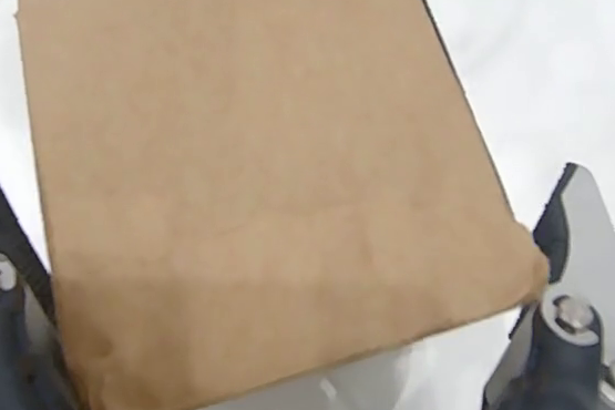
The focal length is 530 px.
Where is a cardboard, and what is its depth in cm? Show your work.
Pixel: (265, 170)
Opposite edges: (43, 211), (457, 79)
Span in pixels = √((457 - 43)² + (211 - 79)²) = 435 px
Physical span ≈ 8.7 cm
Distance from the camera = focal length × physical span / span in pixels = 530 × 8.7 / 435 = 10.6 cm
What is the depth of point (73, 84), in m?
0.103
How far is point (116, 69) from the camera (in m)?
0.105
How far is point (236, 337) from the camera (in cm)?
8.9
